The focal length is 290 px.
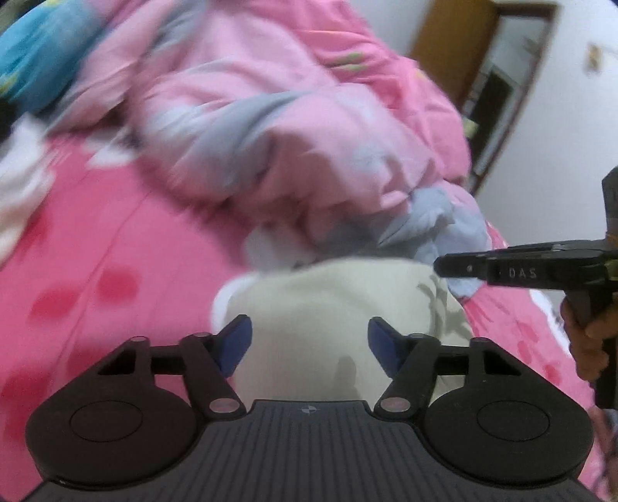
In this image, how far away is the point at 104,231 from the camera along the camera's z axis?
0.265 m

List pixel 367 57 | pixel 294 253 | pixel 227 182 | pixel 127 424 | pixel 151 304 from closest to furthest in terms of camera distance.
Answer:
1. pixel 127 424
2. pixel 151 304
3. pixel 227 182
4. pixel 294 253
5. pixel 367 57

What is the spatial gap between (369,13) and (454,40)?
65.0 centimetres

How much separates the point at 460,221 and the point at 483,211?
1.624m

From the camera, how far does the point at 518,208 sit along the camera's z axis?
1366 mm

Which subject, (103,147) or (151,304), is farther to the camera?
(103,147)

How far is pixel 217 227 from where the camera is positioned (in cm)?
33.0

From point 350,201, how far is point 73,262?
28.4 cm

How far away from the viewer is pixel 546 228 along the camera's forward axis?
1.151 meters

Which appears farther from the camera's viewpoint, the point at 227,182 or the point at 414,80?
the point at 414,80

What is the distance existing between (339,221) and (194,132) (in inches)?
7.60

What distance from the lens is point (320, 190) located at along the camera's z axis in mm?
250

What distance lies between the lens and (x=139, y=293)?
0.230m

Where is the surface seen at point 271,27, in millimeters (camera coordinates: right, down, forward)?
(-82, -463, 451)

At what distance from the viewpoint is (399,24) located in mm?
1550

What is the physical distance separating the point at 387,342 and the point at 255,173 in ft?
0.662

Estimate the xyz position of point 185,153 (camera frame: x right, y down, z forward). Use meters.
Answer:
(-0.141, -0.113, 0.288)

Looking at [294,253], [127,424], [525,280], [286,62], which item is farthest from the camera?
[286,62]

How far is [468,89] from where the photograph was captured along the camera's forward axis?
5.819 feet

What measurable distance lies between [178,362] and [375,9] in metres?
2.352

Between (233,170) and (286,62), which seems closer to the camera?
(233,170)

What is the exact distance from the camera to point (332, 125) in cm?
21.8

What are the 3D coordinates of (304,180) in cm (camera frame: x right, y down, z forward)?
(-0.6, -6.3, 24.5)
